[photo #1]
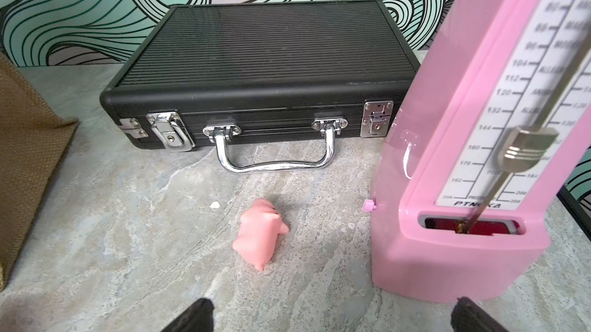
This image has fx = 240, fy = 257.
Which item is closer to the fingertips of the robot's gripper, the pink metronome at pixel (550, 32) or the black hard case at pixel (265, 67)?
pink metronome
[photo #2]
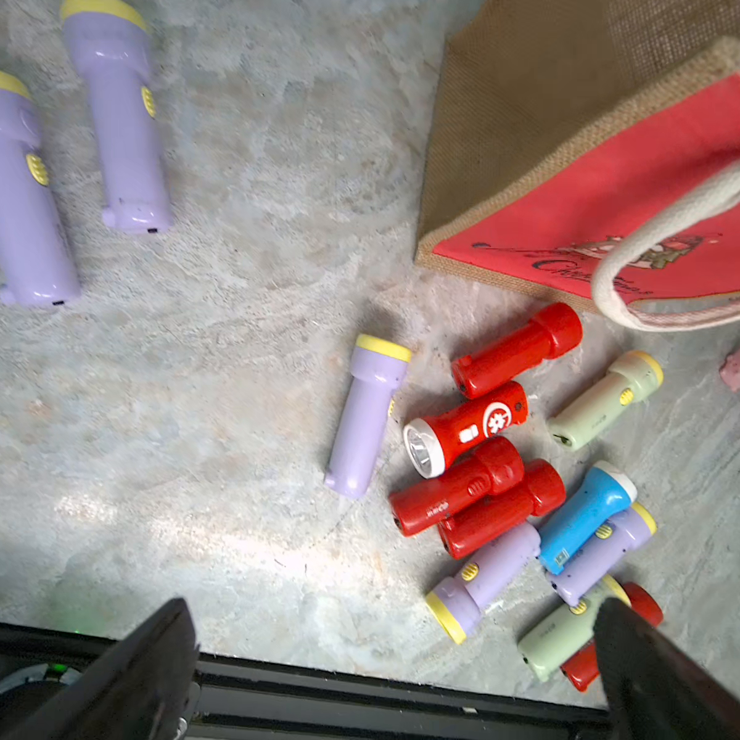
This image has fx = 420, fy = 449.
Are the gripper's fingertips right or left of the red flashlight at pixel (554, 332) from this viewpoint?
left
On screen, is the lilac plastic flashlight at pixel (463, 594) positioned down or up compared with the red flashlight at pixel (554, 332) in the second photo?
down
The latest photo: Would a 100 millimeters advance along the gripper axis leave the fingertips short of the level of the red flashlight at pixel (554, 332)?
yes
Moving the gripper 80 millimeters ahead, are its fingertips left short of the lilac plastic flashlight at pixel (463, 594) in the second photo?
yes
